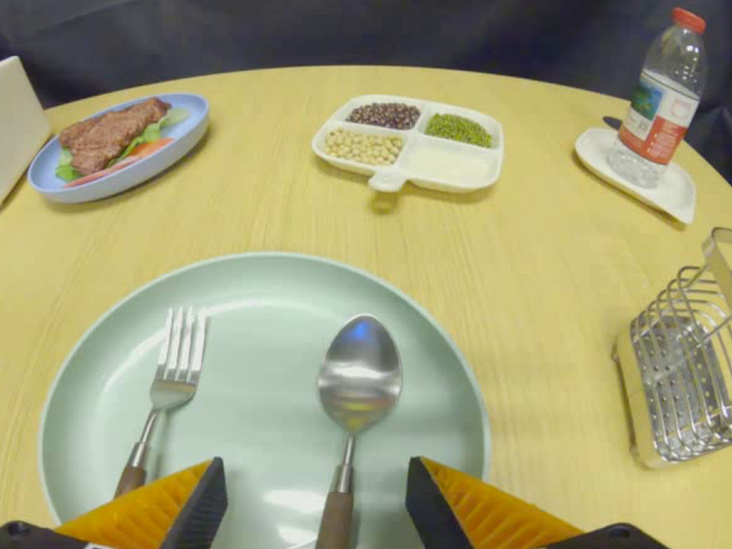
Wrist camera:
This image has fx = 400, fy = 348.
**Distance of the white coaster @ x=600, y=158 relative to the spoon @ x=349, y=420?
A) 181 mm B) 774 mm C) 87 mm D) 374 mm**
D

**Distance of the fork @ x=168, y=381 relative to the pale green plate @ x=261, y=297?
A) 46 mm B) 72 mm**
B

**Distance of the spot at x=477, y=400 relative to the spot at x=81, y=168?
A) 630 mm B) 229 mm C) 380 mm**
C

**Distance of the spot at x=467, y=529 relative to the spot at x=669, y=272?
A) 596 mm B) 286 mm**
B

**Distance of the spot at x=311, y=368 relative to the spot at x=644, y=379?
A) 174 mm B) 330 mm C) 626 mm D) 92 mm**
A

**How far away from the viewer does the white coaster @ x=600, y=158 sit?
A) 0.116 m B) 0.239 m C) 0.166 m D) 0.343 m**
D

